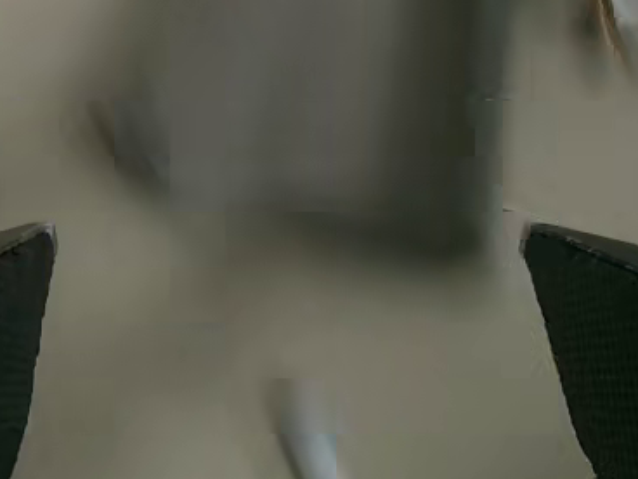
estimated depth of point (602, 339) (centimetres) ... 8.8
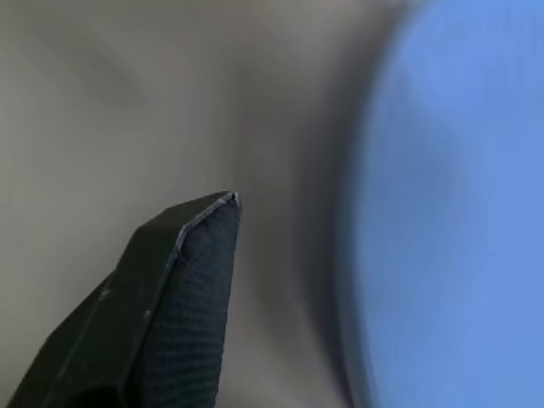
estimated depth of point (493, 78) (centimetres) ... 18.3
